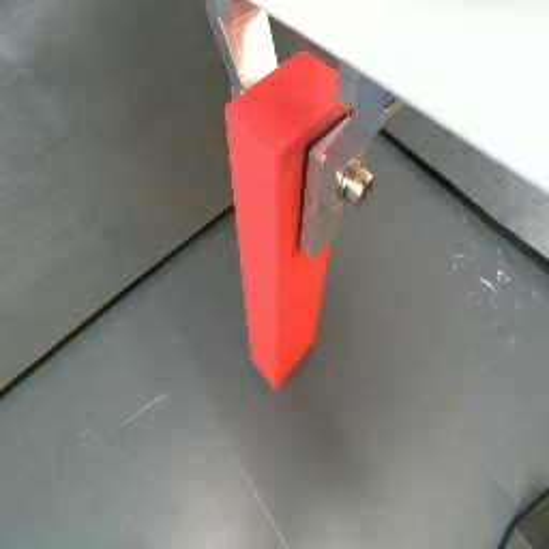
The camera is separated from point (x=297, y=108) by 12 cm.
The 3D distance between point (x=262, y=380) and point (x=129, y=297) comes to 11 cm.
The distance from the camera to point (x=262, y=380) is 23 cm.
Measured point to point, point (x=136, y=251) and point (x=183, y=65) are 11 cm apart.
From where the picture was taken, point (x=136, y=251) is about 25 cm away.
